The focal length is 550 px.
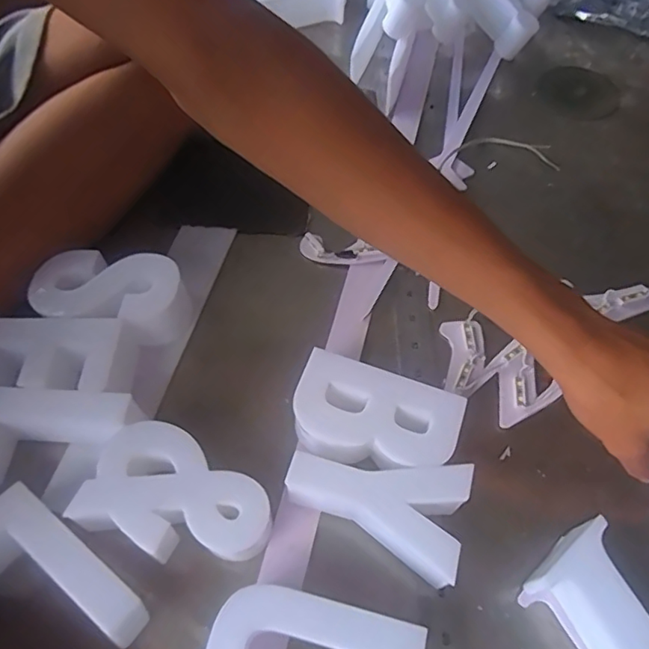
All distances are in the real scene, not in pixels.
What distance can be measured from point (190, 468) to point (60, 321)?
0.506ft

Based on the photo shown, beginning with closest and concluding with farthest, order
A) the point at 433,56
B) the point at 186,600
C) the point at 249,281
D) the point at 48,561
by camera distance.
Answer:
the point at 48,561 → the point at 186,600 → the point at 249,281 → the point at 433,56

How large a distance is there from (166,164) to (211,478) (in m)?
0.298

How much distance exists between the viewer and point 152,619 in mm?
333

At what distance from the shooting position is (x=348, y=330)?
43.9 cm

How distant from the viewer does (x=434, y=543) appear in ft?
1.042

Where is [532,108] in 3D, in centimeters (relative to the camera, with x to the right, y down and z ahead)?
(22.9, -23.7, 60.2)

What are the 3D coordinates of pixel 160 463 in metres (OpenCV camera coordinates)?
(-0.103, 0.087, 0.342)

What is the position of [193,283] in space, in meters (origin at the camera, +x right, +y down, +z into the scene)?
(-0.111, -0.034, 0.462)

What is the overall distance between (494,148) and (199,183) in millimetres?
300

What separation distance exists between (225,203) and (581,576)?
1.296 ft

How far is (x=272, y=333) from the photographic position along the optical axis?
469mm

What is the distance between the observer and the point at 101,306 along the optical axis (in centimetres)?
40.4

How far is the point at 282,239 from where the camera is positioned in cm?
49.6

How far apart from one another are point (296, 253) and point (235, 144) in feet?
0.577

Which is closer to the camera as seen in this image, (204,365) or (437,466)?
(437,466)

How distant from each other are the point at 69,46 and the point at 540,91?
48.3 centimetres

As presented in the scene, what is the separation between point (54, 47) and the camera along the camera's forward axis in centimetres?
45.4

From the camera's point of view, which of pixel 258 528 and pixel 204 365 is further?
pixel 204 365

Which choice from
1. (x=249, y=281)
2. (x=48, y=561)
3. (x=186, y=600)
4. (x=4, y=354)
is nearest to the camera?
(x=48, y=561)

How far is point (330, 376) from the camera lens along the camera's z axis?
0.372 metres

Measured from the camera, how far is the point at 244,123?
0.986 feet
